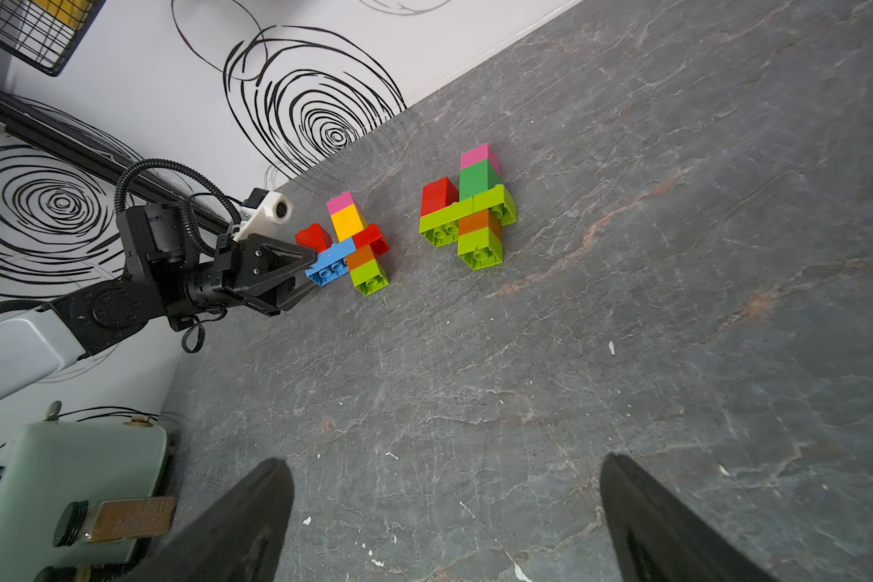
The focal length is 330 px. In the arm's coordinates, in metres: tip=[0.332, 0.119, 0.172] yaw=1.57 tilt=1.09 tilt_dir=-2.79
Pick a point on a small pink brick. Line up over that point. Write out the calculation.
Small pink brick: at (479, 154)
Where the gripper would land: (587, 483)
Offset right in the image ≈ -0.042 m
Offset up in the image ≈ 0.271 m
Image right, in the arm's axes = (cos(yaw), sin(yaw)) = (cos(1.57), sin(1.57)) = (0.001, 1.000)
Image up, in the arm's axes = (-sin(yaw), cos(yaw)) = (-1.000, 0.001)
Move = offset right · image right + offset up · image up = -0.042 · (0.001, 1.000) + 0.271 · (-1.000, 0.001) = (-0.271, -0.042) m
New position = tip + move = (0.332, 0.119) + (-0.271, -0.042) = (0.061, 0.077) m
Distance to move = √((-0.271)² + (-0.042)²) = 0.274 m
Lined up before the move (within 0.02 m)? 0.274 ≥ 0.02, so no
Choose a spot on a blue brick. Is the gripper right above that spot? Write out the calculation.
Blue brick: at (331, 267)
Where the gripper would land: (587, 483)
Offset right in the image ≈ -0.249 m
Offset up in the image ≈ 0.215 m
Image right, in the arm's axes = (cos(yaw), sin(yaw)) = (cos(1.57), sin(1.57)) = (0.001, 1.000)
Image up, in the arm's axes = (-sin(yaw), cos(yaw)) = (-1.000, 0.001)
Move = offset right · image right + offset up · image up = -0.249 · (0.001, 1.000) + 0.215 · (-1.000, 0.001) = (-0.215, -0.249) m
New position = tip + move = (0.332, 0.119) + (-0.215, -0.249) = (0.117, -0.130) m
Distance to move = √((-0.215)² + (-0.249)²) = 0.329 m
Lined up (within 0.02 m)? 0.329 ≥ 0.02, so no
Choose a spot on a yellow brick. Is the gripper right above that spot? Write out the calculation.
Yellow brick: at (348, 218)
Where the gripper would land: (587, 483)
Offset right in the image ≈ -0.223 m
Offset up in the image ≈ 0.270 m
Image right, in the arm's axes = (cos(yaw), sin(yaw)) = (cos(1.57), sin(1.57)) = (0.001, 1.000)
Image up, in the arm's axes = (-sin(yaw), cos(yaw)) = (-1.000, 0.001)
Move = offset right · image right + offset up · image up = -0.223 · (0.001, 1.000) + 0.270 · (-1.000, 0.001) = (-0.270, -0.223) m
New position = tip + move = (0.332, 0.119) + (-0.270, -0.223) = (0.062, -0.104) m
Distance to move = √((-0.270)² + (-0.223)²) = 0.350 m
Lined up (within 0.02 m)? 0.350 ≥ 0.02, so no
